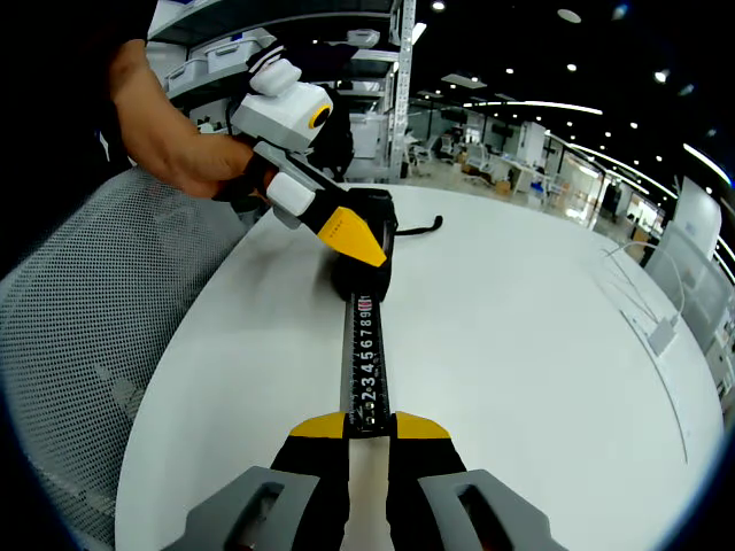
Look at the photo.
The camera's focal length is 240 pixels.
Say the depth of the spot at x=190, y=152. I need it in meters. 0.134 m
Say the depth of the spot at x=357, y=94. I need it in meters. 1.489 m
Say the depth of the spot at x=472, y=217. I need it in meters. 0.416 m
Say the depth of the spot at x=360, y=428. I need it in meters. 0.112 m
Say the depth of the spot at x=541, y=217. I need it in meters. 0.527 m
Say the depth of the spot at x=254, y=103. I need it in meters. 0.128 m
